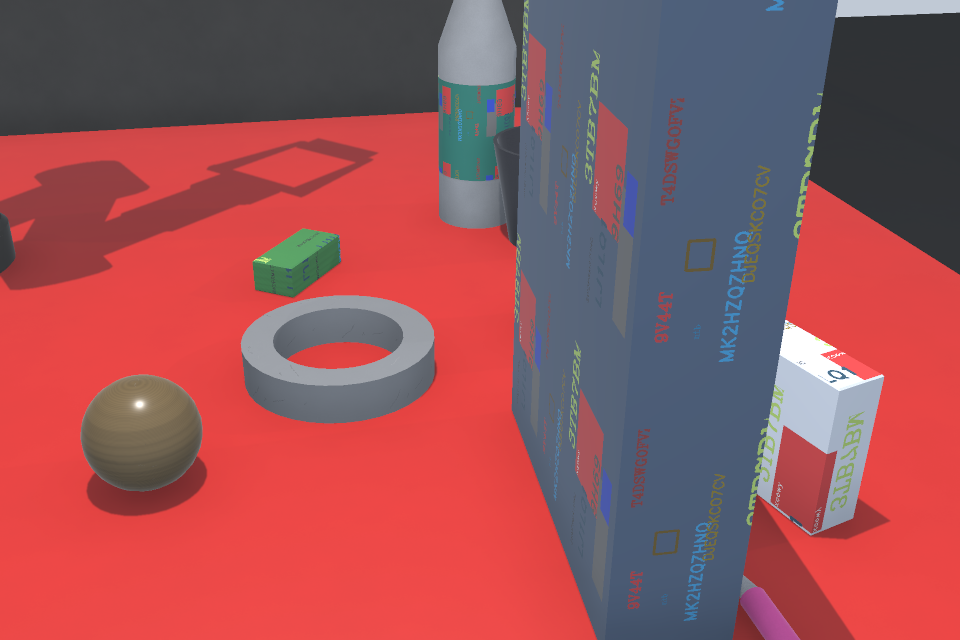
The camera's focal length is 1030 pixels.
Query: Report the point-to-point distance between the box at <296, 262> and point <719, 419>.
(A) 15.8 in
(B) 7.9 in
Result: A
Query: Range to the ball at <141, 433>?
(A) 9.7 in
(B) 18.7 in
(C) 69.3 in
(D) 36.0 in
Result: B
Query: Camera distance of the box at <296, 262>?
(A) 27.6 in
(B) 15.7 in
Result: A
